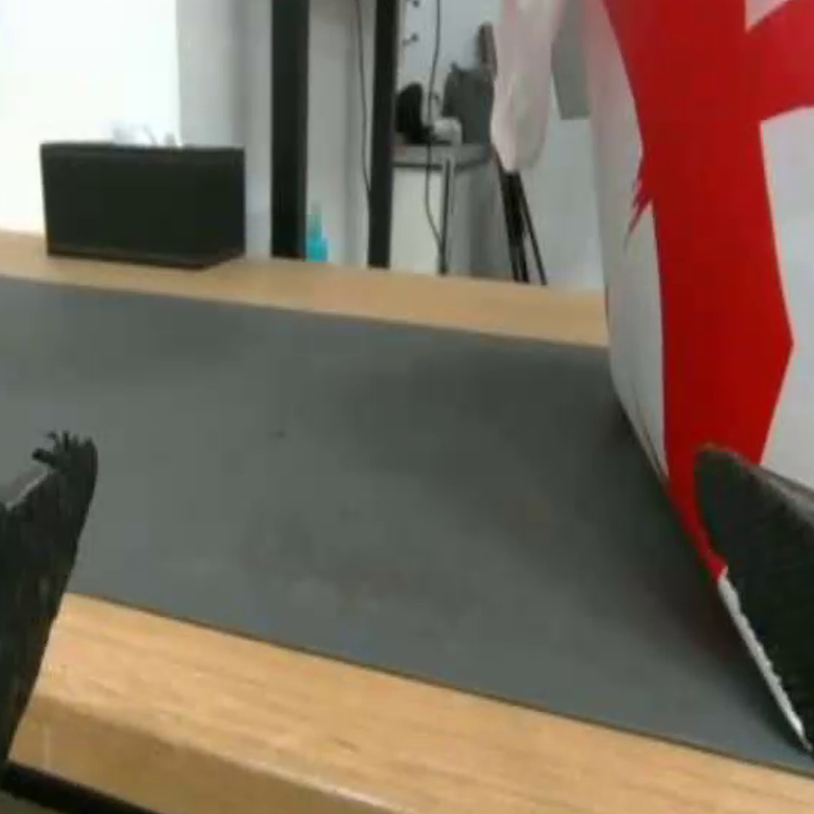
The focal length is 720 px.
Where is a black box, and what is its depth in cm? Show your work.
Pixel: (141, 204)
Endpoints: (43, 202), (244, 208)
Size in the image = √((244 − 43)² + (208 − 202)²) = 201 px
True size ≈ 23.0 cm
Distance = focal length × true size ÷ size in the image = 720 × 23.0 ÷ 201 = 82.4 cm
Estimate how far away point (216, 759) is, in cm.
22.8
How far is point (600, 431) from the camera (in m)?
0.428
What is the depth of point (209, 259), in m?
0.820
